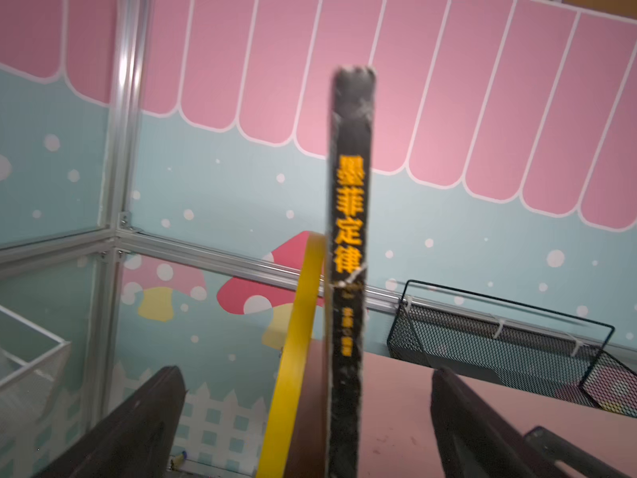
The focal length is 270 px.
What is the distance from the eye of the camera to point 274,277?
492mm

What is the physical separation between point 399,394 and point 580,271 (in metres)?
0.48

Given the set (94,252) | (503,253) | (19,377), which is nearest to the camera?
(19,377)

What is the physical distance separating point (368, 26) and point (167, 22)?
13.48 inches

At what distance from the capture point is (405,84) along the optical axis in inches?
18.38

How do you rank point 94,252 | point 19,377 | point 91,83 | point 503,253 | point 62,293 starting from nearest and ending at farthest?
1. point 19,377
2. point 91,83
3. point 62,293
4. point 94,252
5. point 503,253

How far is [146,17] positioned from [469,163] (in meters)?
0.60

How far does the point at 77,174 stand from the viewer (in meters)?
0.39

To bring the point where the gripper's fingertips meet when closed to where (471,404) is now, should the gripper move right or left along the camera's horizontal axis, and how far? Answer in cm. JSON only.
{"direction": "right", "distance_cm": 4.8}

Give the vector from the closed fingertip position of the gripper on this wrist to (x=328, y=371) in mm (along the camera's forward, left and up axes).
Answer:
(11, -9, 0)

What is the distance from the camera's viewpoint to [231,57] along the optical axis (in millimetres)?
446

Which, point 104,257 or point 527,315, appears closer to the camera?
point 104,257

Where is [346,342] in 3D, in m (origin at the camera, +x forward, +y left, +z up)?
(0.101, -0.010, -0.036)

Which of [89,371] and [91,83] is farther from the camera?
[89,371]

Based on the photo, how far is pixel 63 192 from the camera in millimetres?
374

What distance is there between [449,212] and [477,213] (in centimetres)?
5.0

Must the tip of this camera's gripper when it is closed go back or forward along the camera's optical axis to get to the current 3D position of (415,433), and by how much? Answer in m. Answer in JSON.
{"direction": "forward", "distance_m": 0.139}

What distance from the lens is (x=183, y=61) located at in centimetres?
44.3

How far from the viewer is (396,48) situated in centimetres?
45.6

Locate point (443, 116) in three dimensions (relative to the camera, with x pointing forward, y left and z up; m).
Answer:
(0.477, -0.219, 0.202)

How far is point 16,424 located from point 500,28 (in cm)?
77.8

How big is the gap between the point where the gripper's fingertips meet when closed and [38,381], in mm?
281

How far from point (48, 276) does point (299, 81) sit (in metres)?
0.49

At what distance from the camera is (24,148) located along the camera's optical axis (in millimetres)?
311

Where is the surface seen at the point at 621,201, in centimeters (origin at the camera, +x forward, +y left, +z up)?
(50.3, -53.8, 6.3)

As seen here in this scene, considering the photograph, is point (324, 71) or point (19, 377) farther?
point (324, 71)

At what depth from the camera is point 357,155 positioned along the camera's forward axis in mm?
89
